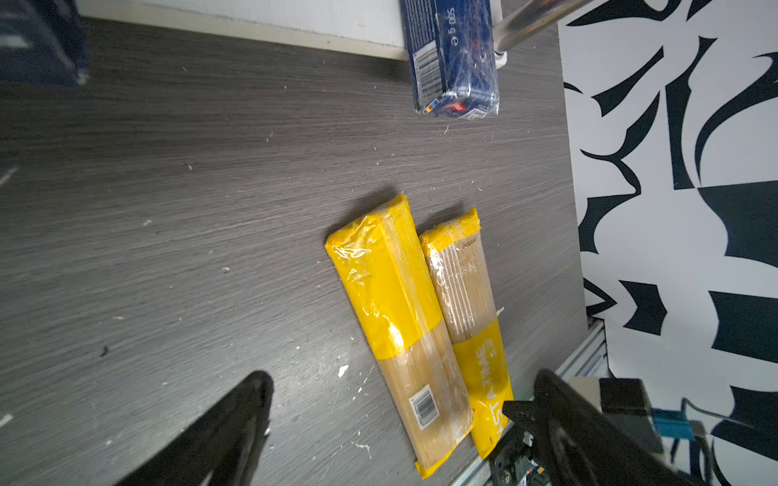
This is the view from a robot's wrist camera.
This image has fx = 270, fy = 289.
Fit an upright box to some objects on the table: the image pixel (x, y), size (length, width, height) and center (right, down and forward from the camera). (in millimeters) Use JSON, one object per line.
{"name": "yellow pasta package", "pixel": [377, 257], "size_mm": [262, 81, 33], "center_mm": [21, 94, 284]}

